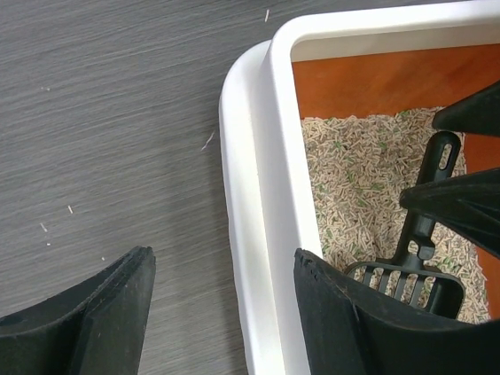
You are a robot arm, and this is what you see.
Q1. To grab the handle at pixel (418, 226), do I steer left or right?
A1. For alignment with the handle at pixel (418, 226), the direction of travel is right.

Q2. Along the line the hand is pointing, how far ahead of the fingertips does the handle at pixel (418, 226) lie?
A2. The forward distance from the fingertips along the approach axis to the handle at pixel (418, 226) is 88 mm.

